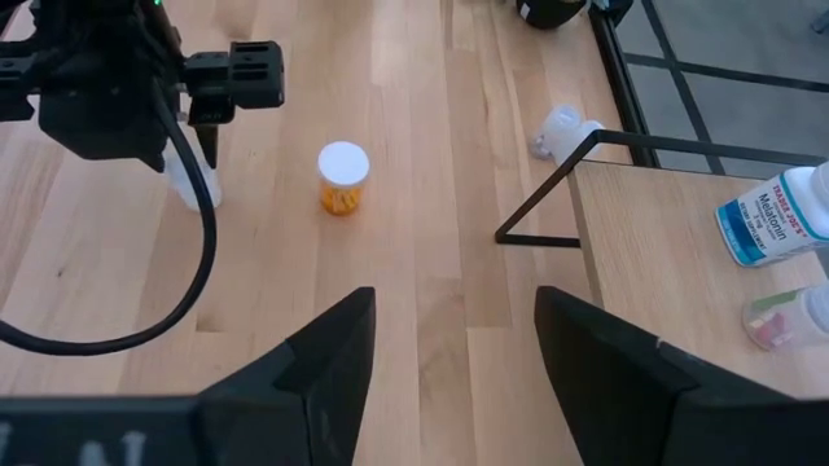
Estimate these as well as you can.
To put the white cap near column 343, row 166 on the opposite side of the bottle near column 772, row 220 in the camera's view, should it be moved right or left? -> right
If a text caption were centered exactly between the white cap near column 343, row 166 and the bottle near column 772, row 220, on which side of the caption would the white cap near column 343, row 166 be: left or right? -> left
